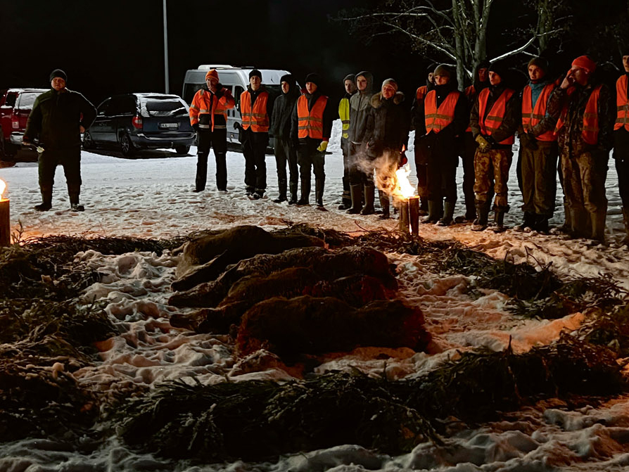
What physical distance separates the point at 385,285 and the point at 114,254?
2.94 m

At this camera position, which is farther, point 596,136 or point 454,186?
point 454,186

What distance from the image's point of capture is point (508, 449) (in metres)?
4.04

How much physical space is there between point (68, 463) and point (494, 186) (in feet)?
24.5

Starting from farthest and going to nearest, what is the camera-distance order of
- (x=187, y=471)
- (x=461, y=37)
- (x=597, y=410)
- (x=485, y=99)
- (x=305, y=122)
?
1. (x=461, y=37)
2. (x=305, y=122)
3. (x=485, y=99)
4. (x=597, y=410)
5. (x=187, y=471)

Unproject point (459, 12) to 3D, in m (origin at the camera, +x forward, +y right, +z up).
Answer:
(22.71, 3.94, 6.06)

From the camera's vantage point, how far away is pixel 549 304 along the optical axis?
6.44 m

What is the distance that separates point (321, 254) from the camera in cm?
674

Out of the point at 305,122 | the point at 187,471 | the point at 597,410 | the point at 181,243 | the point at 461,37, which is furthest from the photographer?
the point at 461,37

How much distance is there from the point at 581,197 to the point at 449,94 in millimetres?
2228

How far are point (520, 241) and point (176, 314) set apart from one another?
447cm

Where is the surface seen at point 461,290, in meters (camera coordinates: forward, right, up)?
(7.12, 1.21, -0.45)

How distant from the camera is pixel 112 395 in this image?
4623mm

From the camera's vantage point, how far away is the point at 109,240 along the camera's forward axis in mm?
8586

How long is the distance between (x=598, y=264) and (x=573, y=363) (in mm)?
3238

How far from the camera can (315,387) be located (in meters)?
4.44

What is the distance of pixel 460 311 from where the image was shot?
6542 mm

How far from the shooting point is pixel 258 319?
5.59 m

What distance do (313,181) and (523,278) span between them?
30.1ft

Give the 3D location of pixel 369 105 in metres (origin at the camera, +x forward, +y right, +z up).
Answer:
(11.10, 0.72, 1.73)

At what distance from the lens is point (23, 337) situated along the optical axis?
5521mm

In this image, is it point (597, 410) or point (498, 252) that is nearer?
point (597, 410)

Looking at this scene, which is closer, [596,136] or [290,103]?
[596,136]
